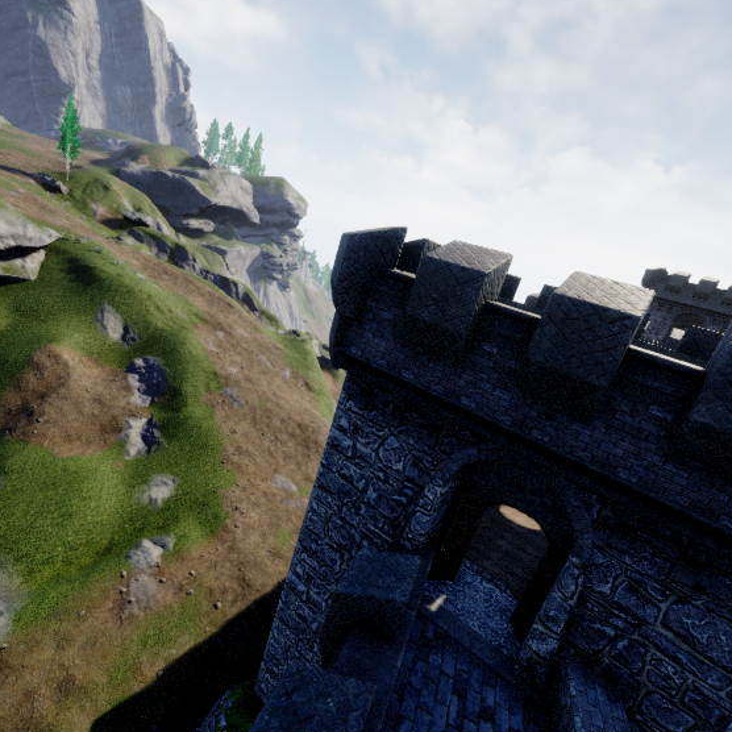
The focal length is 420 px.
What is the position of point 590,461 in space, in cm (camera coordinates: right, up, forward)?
(398, -171, 754)

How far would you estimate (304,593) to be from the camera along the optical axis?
12.2 m

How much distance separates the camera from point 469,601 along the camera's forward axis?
10.3 metres

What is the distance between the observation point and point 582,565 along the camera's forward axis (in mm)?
8063

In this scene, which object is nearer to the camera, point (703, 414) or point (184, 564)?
point (703, 414)

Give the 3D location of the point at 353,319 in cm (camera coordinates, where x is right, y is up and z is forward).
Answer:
(-31, 110, 1013)

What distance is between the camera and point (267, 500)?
2717 centimetres

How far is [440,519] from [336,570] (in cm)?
338

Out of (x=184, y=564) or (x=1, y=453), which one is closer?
(x=184, y=564)

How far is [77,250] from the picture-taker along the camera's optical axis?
136 feet

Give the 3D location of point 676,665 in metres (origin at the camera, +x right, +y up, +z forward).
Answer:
(5.47, -5.30, 7.40)

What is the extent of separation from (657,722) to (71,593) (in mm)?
21819

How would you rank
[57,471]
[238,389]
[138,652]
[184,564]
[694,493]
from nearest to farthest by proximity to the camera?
[694,493] → [138,652] → [184,564] → [57,471] → [238,389]

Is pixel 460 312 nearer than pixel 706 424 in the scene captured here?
No

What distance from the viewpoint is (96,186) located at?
60.6m

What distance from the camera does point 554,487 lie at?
8251 millimetres

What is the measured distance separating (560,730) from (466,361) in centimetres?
686

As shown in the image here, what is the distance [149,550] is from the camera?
69.8 ft

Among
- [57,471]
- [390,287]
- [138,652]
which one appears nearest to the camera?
[390,287]

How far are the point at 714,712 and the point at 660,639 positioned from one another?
129 centimetres

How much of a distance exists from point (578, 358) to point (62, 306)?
4108 centimetres

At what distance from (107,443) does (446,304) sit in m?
28.6

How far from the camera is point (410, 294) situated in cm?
874
